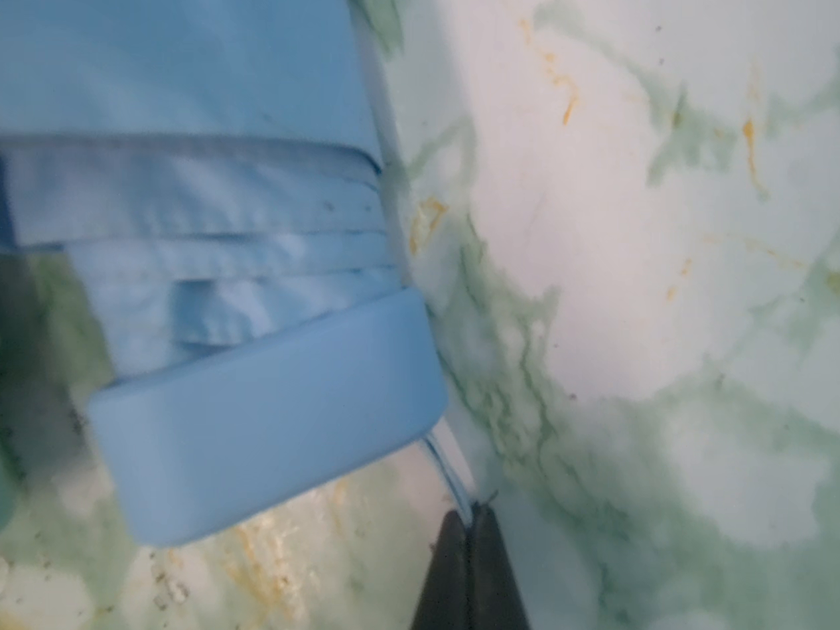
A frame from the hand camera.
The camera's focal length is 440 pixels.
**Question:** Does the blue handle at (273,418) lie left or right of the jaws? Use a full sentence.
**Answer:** To line up with the blue handle at (273,418), the gripper must shift left.

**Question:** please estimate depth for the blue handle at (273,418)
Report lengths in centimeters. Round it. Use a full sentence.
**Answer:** In camera coordinates, the blue handle at (273,418) has a depth of 6 centimeters.

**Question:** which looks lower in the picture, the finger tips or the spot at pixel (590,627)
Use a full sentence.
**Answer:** In the picture, the spot at pixel (590,627) appears lower than the finger tips.

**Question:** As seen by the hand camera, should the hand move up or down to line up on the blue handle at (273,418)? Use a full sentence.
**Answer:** To line up on the blue handle at (273,418), the camera view shows the gripper should go up.

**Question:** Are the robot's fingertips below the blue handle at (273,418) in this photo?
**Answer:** Yes.

